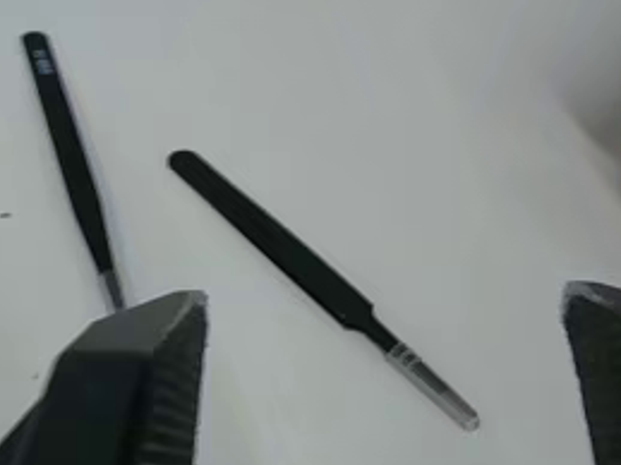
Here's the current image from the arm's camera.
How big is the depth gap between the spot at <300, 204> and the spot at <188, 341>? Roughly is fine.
Roughly 0.17 m
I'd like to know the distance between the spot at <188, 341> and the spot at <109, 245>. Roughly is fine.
Roughly 0.15 m
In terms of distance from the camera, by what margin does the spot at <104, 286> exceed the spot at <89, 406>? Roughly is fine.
Roughly 0.16 m
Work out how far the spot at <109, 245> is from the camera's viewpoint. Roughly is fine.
Roughly 0.23 m
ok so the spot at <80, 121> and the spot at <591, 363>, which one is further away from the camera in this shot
The spot at <80, 121>
